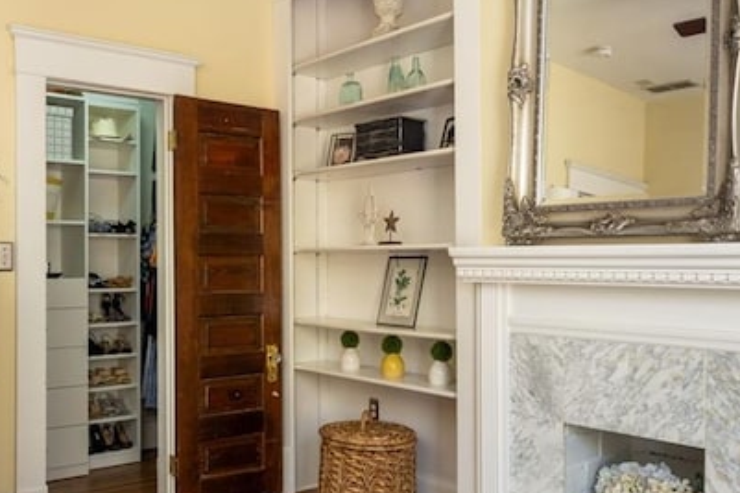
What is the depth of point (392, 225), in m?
3.912
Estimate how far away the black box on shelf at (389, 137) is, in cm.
373.4
